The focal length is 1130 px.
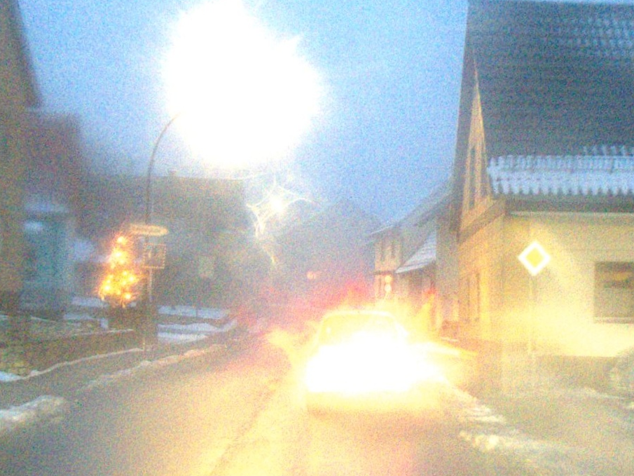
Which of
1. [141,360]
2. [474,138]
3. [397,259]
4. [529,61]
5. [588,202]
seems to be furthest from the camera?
[397,259]

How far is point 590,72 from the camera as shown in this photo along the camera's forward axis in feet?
69.5

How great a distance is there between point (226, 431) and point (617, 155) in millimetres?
8940

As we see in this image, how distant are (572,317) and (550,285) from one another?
0.69 metres

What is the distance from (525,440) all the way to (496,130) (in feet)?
30.6

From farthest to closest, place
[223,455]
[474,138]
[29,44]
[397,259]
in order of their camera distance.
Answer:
[397,259] > [29,44] > [474,138] > [223,455]

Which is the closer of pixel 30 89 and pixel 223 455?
pixel 223 455

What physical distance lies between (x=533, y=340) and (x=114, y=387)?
26.3 feet

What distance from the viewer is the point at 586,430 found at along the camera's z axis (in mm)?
12905

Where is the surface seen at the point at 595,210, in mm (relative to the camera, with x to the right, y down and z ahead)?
(4576, -439, 18386)

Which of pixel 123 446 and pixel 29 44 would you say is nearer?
pixel 123 446

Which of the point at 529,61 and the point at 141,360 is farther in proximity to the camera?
the point at 141,360

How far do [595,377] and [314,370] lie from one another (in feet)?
17.4

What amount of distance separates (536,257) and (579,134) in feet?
9.00

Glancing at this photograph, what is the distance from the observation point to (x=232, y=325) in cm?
5704

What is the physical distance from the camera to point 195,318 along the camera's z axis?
56.4m

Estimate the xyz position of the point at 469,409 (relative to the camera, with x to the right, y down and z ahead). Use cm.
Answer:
(210, 226, 1543)

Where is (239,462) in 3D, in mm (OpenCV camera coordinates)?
(-740, 2060, 10869)

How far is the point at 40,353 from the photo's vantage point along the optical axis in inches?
947

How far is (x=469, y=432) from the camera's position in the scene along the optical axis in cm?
1306

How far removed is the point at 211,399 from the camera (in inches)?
702

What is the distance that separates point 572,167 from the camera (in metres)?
18.8

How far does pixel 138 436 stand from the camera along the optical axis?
13.1 metres
